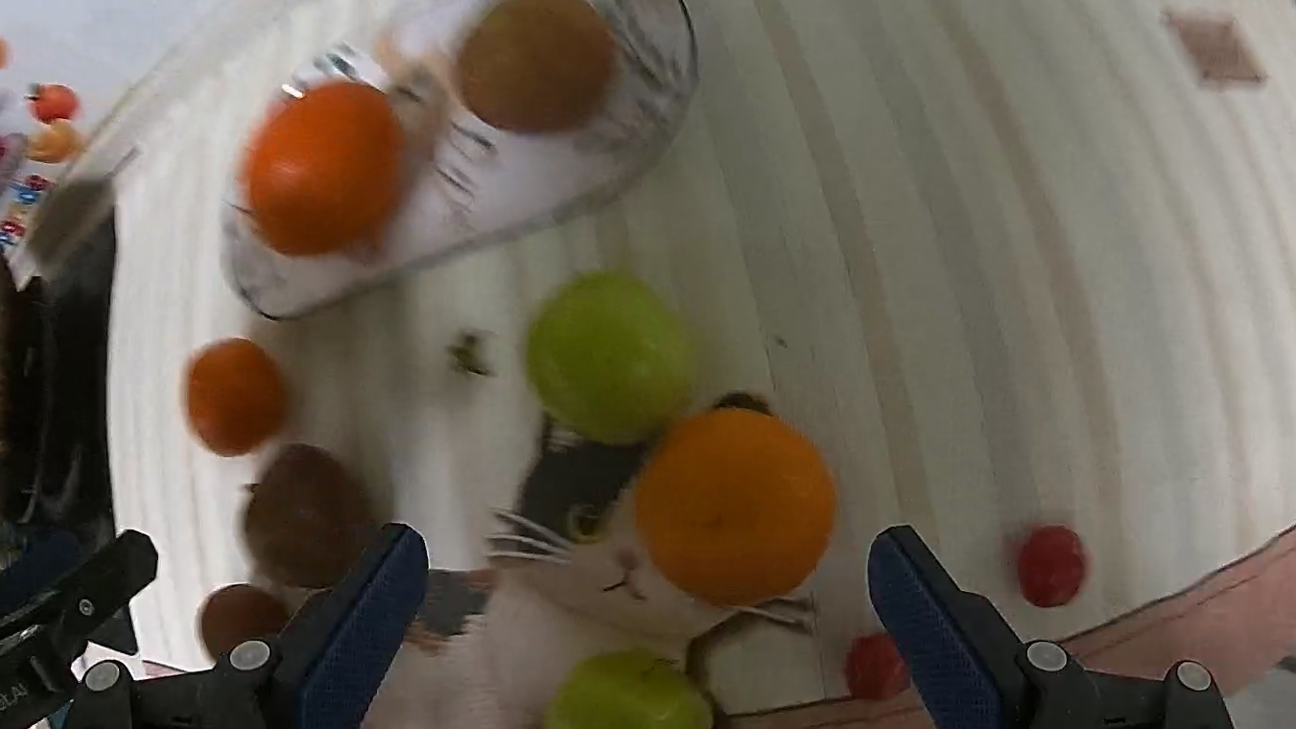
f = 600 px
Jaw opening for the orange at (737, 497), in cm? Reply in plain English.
Best guess: 6.2 cm.
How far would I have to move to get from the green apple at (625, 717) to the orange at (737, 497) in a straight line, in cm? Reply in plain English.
Roughly 8.6 cm in a straight line.
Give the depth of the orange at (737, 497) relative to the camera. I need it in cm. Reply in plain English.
Somewhere near 16.9 cm.
